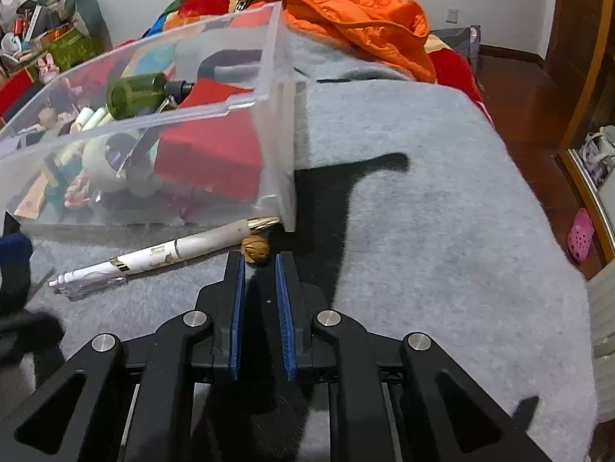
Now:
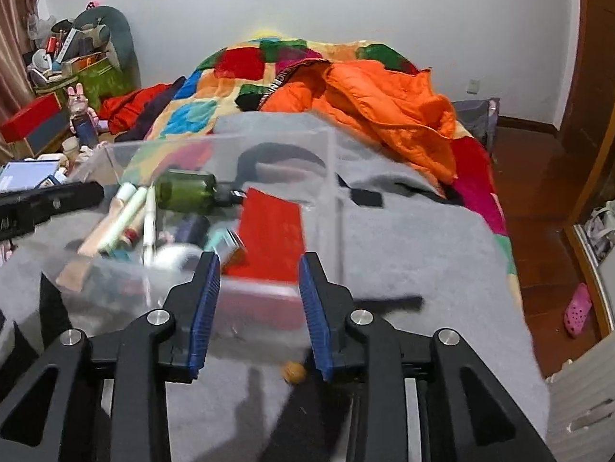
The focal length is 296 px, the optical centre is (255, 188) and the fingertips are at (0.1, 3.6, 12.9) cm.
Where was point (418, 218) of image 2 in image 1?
[391, 88]
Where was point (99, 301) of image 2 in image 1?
[53, 221]
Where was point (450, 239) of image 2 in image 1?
[430, 106]
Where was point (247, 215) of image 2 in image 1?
[195, 96]
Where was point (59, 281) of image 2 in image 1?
[19, 213]
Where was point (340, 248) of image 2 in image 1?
[303, 119]
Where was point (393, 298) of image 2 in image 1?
[369, 158]
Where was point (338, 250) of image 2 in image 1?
[300, 119]
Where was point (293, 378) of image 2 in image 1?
[255, 257]
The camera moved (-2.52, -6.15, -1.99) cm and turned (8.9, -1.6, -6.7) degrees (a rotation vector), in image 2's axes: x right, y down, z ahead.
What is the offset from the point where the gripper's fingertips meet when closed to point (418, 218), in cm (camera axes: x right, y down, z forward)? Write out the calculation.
Same point in image 1: (391, 88)
Lens distortion: too large to triangulate
Depth ≈ 24.0 cm
Right of the camera ≈ 14.8 cm
Down from the camera ≈ 2.7 cm
From the fingertips = (right, down, depth) - fingertips = (14.8, 2.7, 24.0) - (0.1, 3.6, 12.9) = (14.7, -0.9, 11.1) cm
Is that point where the fingertips would close? no
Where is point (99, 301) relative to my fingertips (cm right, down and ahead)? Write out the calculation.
Same point in image 1: (53, 221)
Lens distortion: too large to triangulate
Depth ≈ 20.6 cm
Right of the camera ≈ -12.9 cm
Down from the camera ≈ 9.2 cm
From the fingertips = (right, down, depth) - fingertips = (-12.9, 9.2, 20.6) - (0.1, 3.6, 12.9) = (-13.0, 5.6, 7.7) cm
Is that point where the fingertips would close? no
